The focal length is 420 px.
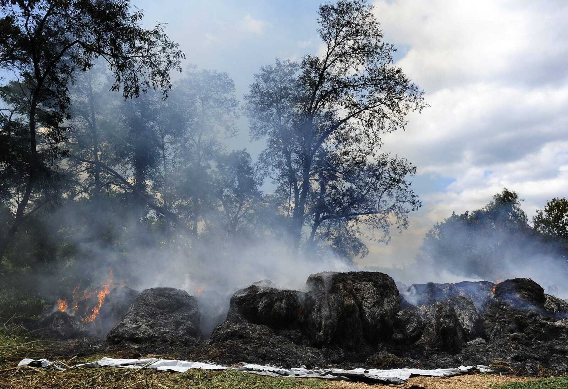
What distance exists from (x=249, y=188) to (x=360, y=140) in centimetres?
741

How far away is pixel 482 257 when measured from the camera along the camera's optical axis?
38188mm

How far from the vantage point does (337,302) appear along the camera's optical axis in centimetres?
1065

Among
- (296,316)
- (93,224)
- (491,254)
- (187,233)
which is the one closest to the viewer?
(296,316)

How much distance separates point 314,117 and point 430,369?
48.9ft

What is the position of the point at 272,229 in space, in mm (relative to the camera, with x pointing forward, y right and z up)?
(23172, -644, -1964)

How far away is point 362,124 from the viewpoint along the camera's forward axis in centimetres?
2123

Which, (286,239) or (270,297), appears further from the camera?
(286,239)

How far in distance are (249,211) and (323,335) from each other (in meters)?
16.0

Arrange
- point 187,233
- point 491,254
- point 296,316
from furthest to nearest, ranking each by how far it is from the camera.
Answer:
point 491,254 → point 187,233 → point 296,316

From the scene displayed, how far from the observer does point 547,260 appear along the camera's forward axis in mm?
34406

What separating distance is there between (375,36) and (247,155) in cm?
1035

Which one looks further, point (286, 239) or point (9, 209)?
point (286, 239)

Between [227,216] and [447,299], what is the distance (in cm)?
1515

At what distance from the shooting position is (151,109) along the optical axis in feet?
74.6

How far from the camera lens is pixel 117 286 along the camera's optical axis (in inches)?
552

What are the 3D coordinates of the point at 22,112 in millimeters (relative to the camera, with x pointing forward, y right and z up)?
(16797, -10512, 3314)

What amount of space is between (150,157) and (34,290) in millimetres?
8840

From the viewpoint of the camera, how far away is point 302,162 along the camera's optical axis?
2116cm

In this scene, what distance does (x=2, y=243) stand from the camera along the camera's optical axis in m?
12.6

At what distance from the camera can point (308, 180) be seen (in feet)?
68.9

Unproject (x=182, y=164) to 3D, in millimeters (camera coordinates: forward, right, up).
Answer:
(24719, -6031, 1754)
